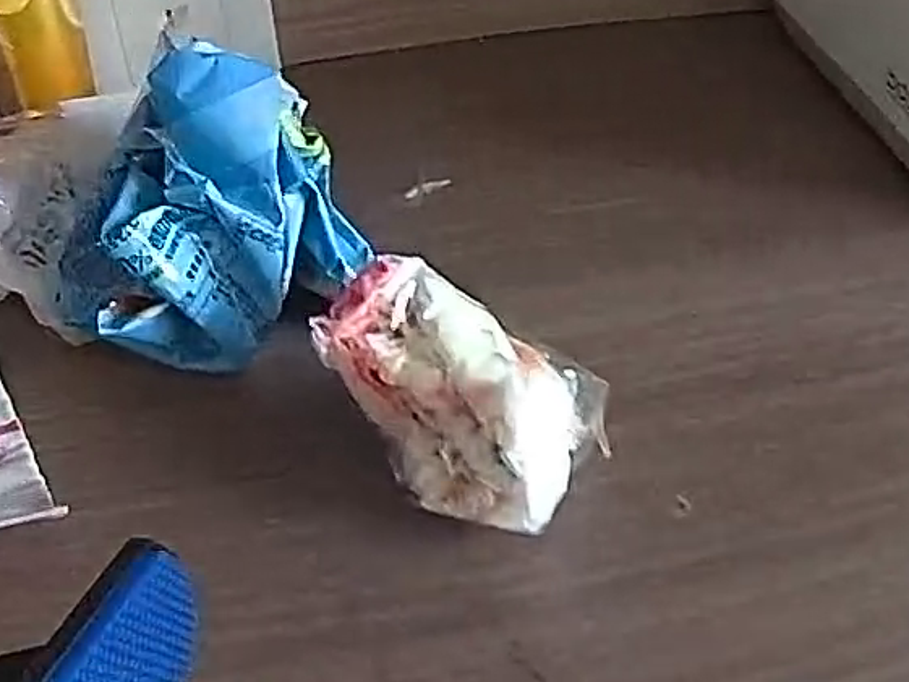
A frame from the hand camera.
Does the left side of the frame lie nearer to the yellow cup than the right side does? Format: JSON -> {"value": "yes"}
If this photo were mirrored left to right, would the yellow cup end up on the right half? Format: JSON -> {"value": "yes"}
